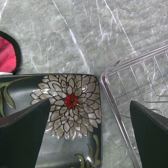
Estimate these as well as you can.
Tell me the distance between the camera and the point at (165,85). (in inches) 12.7 inches
Tell me the distance between the camera and the point at (3,153). (in inches) 3.1 inches
Tell me the distance between the camera and the point at (62,11). (in inches) 11.4 inches
Tell me the distance between the camera and the point at (21,9). (in inches) 11.0 inches
Tell me the distance between the camera and the point at (100,86). (in inches) 11.8 inches
Tell me the distance between the camera and the point at (39,22). (in inches) 11.2 inches
Need depth of the point at (65,40) from the camera. (in inches) 11.4 inches
